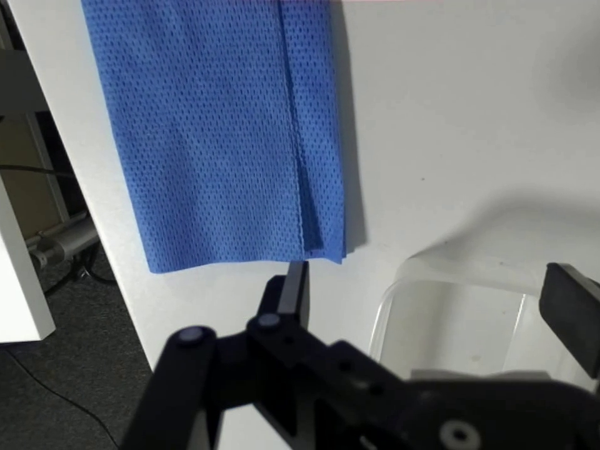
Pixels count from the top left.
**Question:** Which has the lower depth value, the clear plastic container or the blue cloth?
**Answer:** the blue cloth

